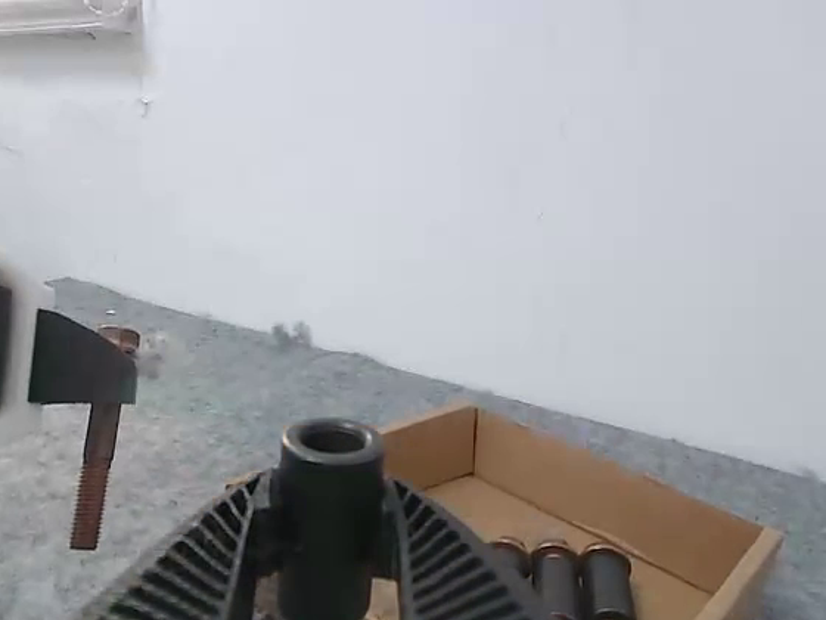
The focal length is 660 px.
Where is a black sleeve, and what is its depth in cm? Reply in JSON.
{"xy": [328, 517], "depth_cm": 11.1}
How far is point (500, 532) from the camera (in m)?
0.301
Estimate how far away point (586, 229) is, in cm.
41.2
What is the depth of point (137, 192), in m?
0.610
